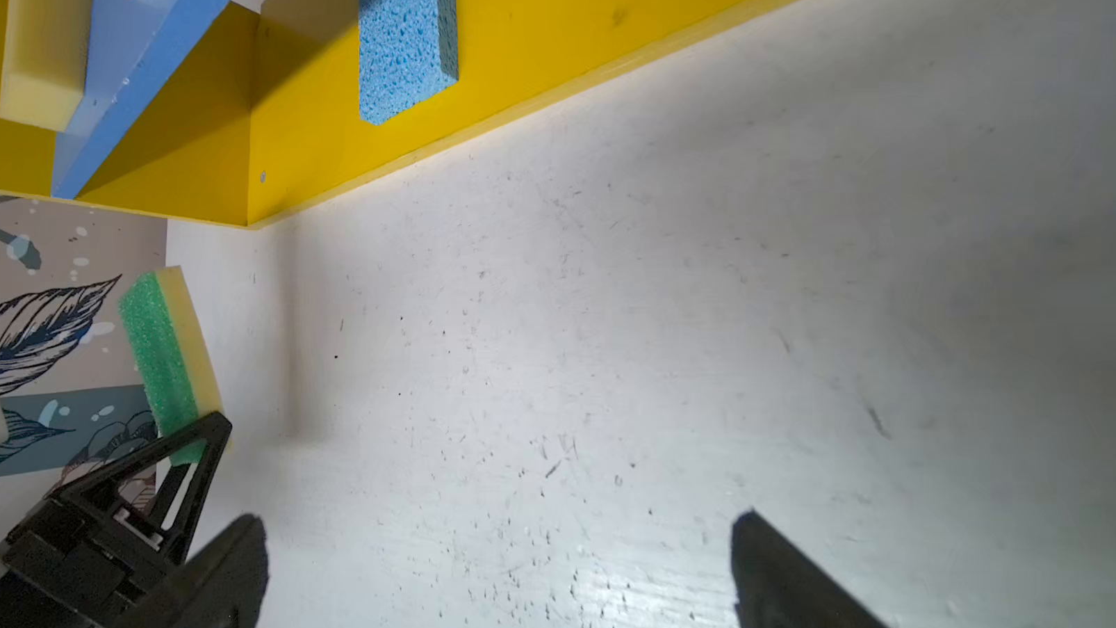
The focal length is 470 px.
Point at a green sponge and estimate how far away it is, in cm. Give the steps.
Position in the image: (156, 306)
Opposite edges: (144, 274), (192, 422)
Size in pixels = √((192 − 144)² + (422 − 274)²) = 156 px
Physical size ≈ 9.0 cm
Distance from the camera = focal length × physical size / size in pixels = 470 × 9.0 / 156 = 27.1 cm
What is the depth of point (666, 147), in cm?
18.9
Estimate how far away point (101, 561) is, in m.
0.228
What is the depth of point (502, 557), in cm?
22.6
